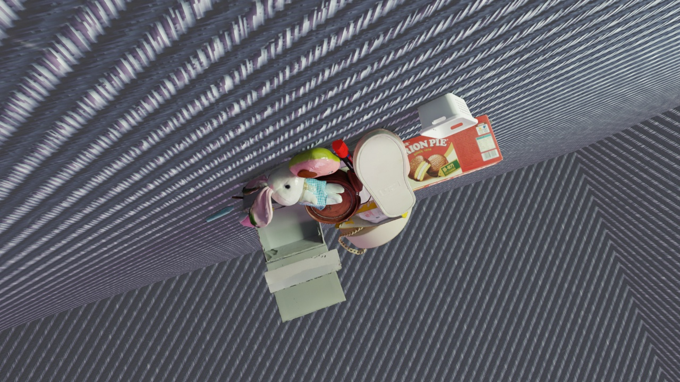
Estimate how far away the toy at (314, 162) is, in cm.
91.8
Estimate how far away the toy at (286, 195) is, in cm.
97.5
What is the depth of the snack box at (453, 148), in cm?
112.8
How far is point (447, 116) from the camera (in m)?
0.855
